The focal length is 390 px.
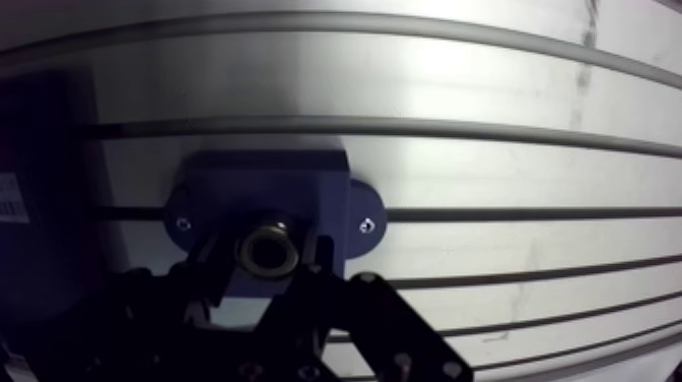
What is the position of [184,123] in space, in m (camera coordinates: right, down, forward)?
(-0.077, -0.039, 0.183)

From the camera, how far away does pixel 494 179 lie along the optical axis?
203 millimetres

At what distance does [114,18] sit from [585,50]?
0.25 meters

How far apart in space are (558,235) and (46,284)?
35.6 centimetres

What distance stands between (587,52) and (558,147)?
0.193 feet

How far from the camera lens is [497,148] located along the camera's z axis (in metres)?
0.19

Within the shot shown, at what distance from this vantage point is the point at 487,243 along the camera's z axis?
0.737 ft

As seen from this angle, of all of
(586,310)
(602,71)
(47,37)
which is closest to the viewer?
(47,37)

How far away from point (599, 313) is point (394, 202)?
0.23 meters

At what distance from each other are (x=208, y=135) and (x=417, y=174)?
0.11 metres

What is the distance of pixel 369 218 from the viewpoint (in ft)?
0.66

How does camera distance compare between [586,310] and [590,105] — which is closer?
[590,105]

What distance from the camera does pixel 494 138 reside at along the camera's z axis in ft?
0.64

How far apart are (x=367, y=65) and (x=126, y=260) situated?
183 millimetres

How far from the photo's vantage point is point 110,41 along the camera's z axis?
157 mm

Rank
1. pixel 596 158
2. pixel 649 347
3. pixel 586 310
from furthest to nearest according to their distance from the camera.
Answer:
pixel 649 347
pixel 586 310
pixel 596 158

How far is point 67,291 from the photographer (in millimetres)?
220

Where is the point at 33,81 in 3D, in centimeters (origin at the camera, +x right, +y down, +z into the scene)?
(-16.6, -6.5, 15.7)

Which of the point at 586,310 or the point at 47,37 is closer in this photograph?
the point at 47,37

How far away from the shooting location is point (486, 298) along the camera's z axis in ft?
0.81

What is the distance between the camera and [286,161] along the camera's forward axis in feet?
0.58

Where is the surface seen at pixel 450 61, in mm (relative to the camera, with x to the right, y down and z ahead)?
(54, -67, 171)
